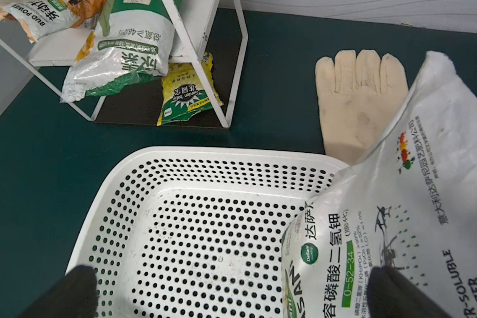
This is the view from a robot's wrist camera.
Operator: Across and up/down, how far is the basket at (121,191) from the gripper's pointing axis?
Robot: Left: 6.1 inches, down: 7.0 inches.
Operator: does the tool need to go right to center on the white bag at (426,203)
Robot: Yes.
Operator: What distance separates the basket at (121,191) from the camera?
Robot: Approximately 16.1 inches.
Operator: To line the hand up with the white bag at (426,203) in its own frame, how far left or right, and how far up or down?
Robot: Right: 4.9 inches, down: 1.3 inches.
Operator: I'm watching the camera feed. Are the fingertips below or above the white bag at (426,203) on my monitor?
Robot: Below.
